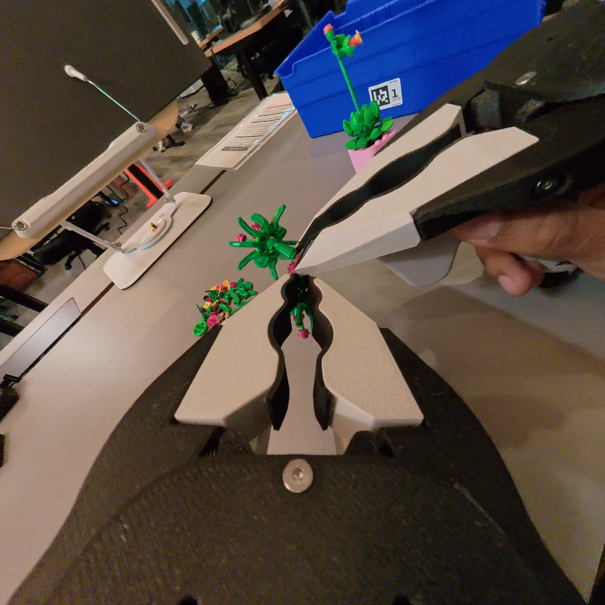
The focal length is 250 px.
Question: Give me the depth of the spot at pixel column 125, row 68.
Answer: I'd say 0.32m.

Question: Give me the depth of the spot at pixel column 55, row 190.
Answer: I'd say 0.32m.

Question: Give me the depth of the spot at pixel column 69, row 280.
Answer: I'd say 2.58m.

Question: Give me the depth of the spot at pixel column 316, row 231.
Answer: I'd say 0.14m.

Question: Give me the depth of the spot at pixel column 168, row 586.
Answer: I'd say 0.04m.

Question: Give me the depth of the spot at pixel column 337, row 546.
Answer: I'd say 0.04m.

